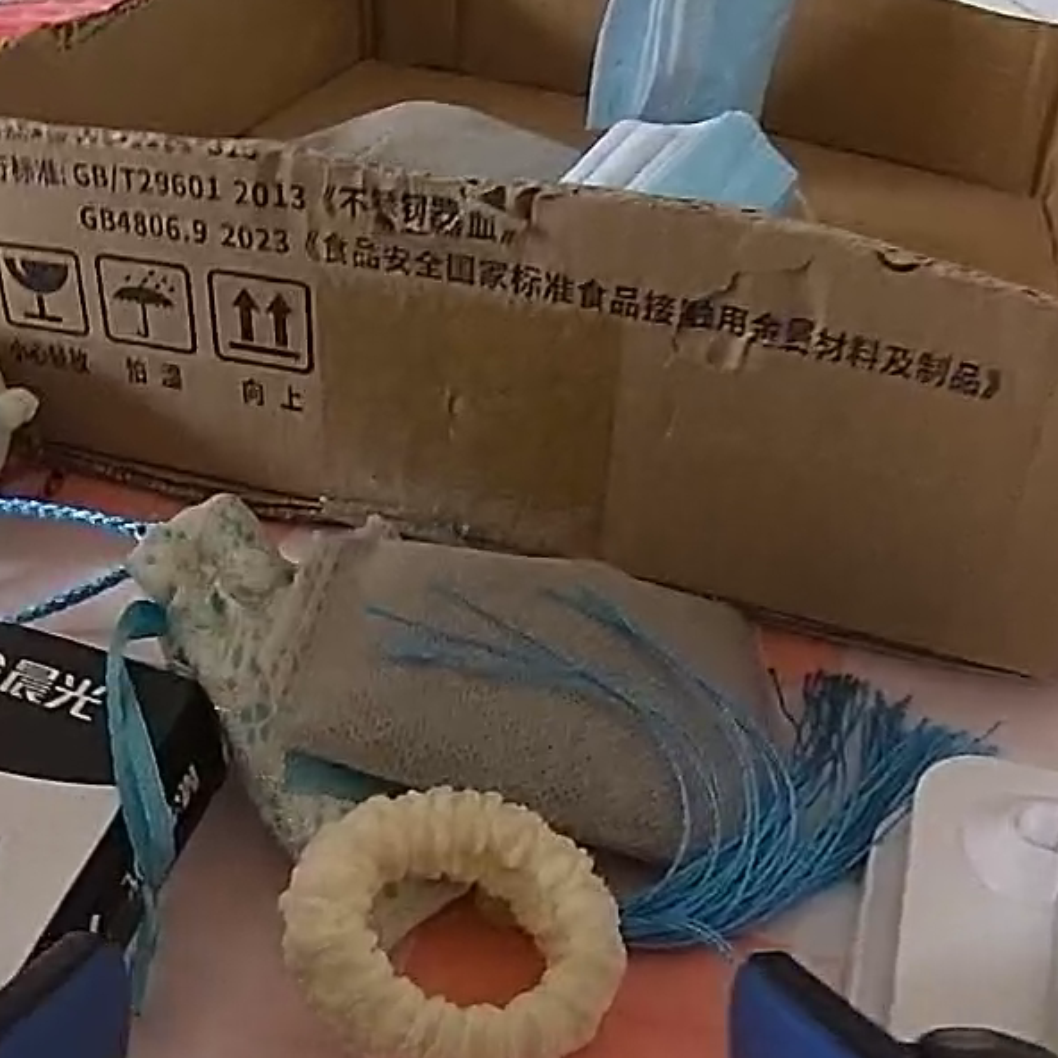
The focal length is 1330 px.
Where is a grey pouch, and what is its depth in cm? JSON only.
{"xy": [433, 662], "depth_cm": 20.0}
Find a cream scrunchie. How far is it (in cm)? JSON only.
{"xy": [461, 839], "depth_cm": 18.3}
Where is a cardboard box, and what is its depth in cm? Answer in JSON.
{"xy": [919, 411], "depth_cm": 20.5}
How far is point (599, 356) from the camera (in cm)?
22.0
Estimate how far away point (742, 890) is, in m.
0.197
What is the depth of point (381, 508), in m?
0.259
